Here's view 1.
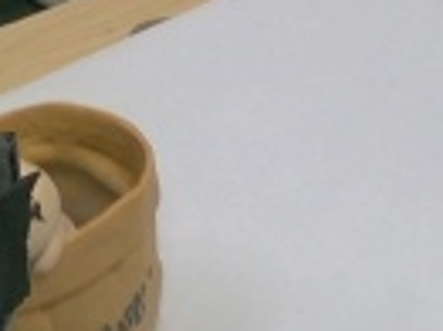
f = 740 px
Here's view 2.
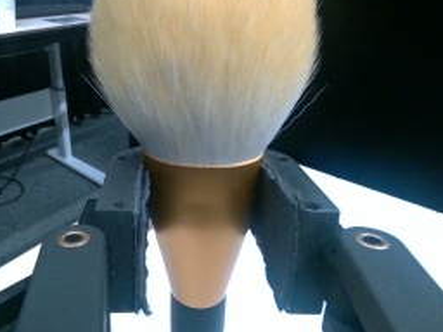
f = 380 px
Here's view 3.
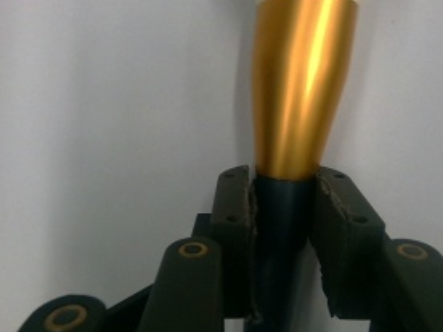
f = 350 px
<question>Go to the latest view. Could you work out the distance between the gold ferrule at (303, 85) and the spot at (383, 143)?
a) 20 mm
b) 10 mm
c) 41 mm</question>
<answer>c</answer>
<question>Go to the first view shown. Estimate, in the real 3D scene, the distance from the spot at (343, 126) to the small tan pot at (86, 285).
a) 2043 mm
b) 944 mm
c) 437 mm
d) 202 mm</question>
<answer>d</answer>
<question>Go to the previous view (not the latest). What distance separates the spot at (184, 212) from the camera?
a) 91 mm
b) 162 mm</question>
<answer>a</answer>
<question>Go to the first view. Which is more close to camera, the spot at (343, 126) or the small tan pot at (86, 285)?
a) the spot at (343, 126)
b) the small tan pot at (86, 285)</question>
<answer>b</answer>
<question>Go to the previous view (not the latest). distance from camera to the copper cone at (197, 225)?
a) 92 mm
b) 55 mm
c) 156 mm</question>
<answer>a</answer>
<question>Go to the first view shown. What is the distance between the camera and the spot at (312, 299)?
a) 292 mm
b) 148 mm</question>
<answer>a</answer>
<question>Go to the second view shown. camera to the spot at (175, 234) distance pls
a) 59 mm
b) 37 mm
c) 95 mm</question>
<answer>c</answer>
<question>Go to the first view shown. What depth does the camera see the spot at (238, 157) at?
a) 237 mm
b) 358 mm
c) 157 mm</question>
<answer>b</answer>
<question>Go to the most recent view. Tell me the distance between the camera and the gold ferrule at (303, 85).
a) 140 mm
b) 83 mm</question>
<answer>b</answer>
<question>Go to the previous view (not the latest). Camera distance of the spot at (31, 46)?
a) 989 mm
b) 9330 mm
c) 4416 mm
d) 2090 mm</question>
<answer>a</answer>
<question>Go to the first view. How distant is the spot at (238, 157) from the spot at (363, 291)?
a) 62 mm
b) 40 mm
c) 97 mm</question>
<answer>c</answer>
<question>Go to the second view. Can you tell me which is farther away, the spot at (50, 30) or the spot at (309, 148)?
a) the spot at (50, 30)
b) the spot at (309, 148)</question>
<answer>a</answer>
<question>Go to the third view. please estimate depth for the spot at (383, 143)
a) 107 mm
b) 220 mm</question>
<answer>a</answer>
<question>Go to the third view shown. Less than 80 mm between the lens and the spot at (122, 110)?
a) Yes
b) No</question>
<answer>b</answer>
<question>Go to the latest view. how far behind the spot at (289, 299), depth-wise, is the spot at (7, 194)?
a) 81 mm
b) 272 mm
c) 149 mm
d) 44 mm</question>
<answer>d</answer>
